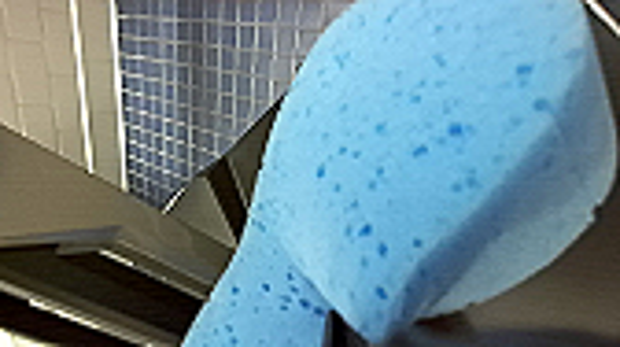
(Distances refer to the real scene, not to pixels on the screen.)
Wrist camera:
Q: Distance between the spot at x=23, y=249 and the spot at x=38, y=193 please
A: 0.031 m
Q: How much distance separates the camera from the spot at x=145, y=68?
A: 0.908 m
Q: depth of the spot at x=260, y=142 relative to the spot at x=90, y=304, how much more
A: 0.274 m
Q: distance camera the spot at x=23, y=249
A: 0.170 m
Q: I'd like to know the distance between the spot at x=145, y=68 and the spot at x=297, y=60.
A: 0.514 m
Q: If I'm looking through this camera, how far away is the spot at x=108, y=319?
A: 0.185 m
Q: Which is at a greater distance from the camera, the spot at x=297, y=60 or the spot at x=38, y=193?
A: the spot at x=297, y=60
